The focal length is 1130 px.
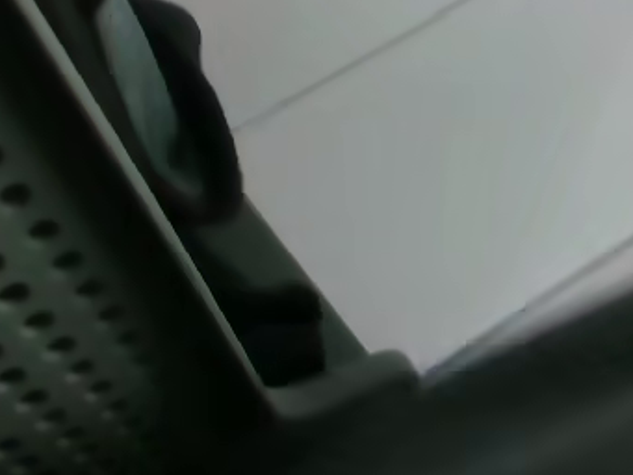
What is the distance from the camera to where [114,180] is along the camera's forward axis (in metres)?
0.175

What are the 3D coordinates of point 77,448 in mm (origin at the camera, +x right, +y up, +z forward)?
(-48, -42, 232)

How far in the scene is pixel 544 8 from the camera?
628mm

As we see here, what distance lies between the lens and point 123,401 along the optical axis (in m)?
0.228

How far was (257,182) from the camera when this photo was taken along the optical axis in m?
0.603

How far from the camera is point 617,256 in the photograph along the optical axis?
0.904 m

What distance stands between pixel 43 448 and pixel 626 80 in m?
0.581

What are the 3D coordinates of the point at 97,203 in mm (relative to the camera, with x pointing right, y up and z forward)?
(-34, 5, 180)

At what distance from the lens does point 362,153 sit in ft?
2.082

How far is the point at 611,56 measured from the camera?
2.291 ft

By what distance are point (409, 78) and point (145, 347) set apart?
0.414 m

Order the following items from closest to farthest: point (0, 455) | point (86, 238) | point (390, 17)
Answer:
1. point (86, 238)
2. point (0, 455)
3. point (390, 17)

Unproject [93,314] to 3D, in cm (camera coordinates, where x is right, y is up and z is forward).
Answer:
(-3.9, -1.4, 20.2)

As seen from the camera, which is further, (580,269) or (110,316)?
(580,269)

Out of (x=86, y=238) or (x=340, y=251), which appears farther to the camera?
(x=340, y=251)

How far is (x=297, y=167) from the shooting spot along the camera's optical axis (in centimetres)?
61.3

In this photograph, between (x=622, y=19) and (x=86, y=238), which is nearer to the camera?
(x=86, y=238)

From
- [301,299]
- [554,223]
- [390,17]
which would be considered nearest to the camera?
[301,299]

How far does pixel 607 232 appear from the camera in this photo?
2.843 feet

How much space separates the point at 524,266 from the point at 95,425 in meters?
0.635

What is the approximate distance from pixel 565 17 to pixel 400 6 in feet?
0.419

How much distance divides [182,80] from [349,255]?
420 mm

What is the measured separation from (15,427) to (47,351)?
21mm
